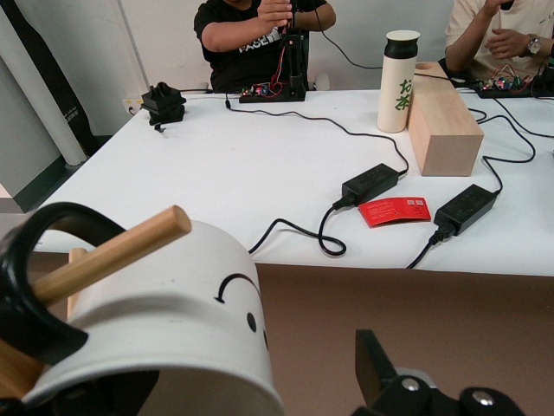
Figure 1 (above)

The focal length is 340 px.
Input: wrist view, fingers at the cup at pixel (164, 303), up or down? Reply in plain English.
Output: That's a move up.
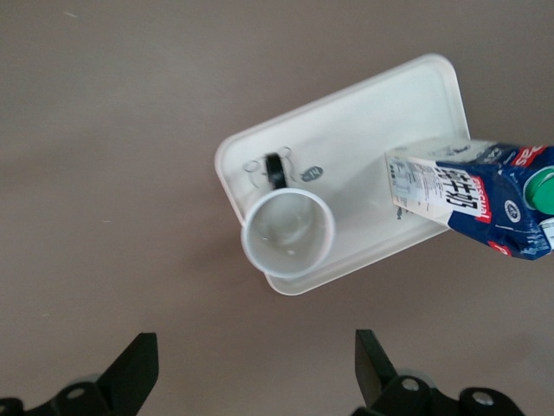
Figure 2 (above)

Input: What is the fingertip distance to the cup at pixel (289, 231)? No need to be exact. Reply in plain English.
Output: I estimate 27 cm.
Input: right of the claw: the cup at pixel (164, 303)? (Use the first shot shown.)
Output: No.
